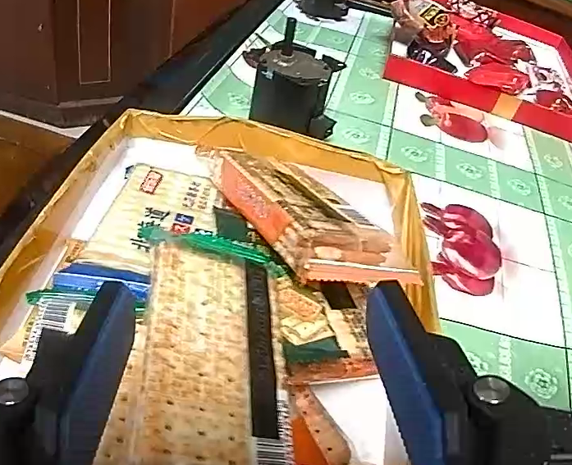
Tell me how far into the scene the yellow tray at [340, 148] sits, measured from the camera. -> 30.9 cm
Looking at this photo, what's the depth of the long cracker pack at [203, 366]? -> 15.0 cm
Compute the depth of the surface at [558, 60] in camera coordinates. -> 61.0 cm
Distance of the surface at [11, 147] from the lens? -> 71.2 cm
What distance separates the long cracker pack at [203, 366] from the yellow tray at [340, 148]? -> 19.4 cm
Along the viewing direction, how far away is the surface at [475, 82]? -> 47.5 cm
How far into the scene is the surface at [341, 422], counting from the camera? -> 22.8 cm
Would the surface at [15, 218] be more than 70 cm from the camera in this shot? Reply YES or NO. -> NO
